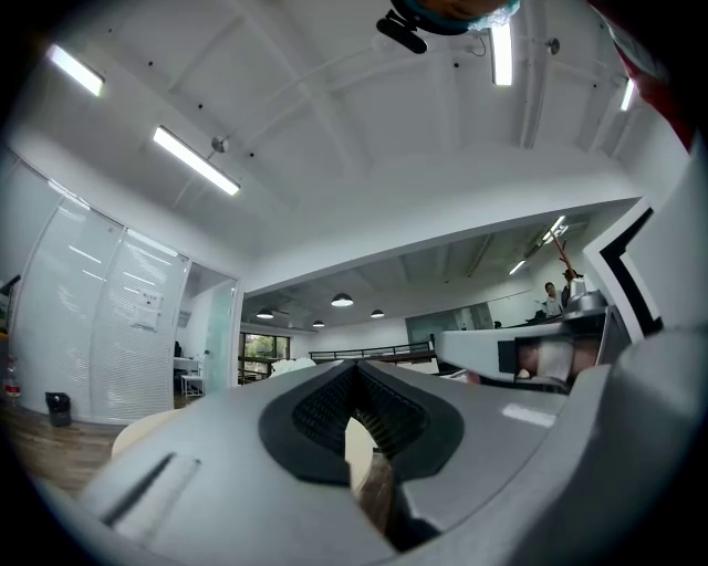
What is the distance between the camera and pixel <252, 268> (centimeters)? A rough figure will do. Write numbers in words. three hundred twelve centimetres
Would you say pixel <378, 138> or pixel <453, 311> is farther from the camera? pixel <453, 311>
Depth estimate for pixel <246, 271>, please. Use centimeters. A rough figure will do. Write numbers in words. three hundred three centimetres
